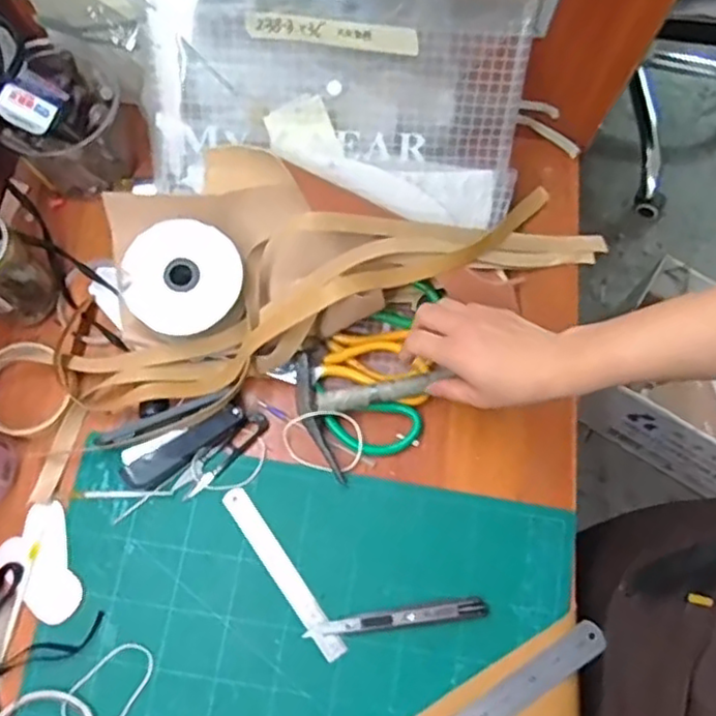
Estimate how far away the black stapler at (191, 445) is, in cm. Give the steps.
Opposite edges: (127, 484), (246, 414)
True size across the view: about 12.4 cm
Size in pixels = sqrt((246 - 127)^2 + (484 - 414)^2) = 138 px
Focal length: about 700 px
Distance = focal length * true size / size in pixels = 700 * 12.4 / 138 = 62.9 cm
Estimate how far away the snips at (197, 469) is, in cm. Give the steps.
Opposite edges: (172, 494), (258, 411)
True size across the view: about 10.8 cm
Size in pixels = sqrt((258 - 172)^2 + (494 - 411)^2) = 120 px
Distance = focal length * true size / size in pixels = 700 * 10.8 / 120 = 63.0 cm
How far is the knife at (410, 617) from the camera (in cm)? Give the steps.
Opposite edges: (309, 631), (488, 606)
True size across the view: about 15.6 cm
Size in pixels = sqrt((488 - 309)^2 + (631 - 606)^2) = 181 px
Distance = focal length * true size / size in pixels = 700 * 15.6 / 181 = 60.3 cm
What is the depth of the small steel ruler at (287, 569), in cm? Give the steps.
Opposite edges: (229, 491), (337, 659)
True size across the view: about 17.6 cm
Size in pixels = sqrt((337 - 229)^2 + (659 - 491)^2) = 200 px
Distance = focal length * true size / size in pixels = 700 * 17.6 / 200 = 61.6 cm
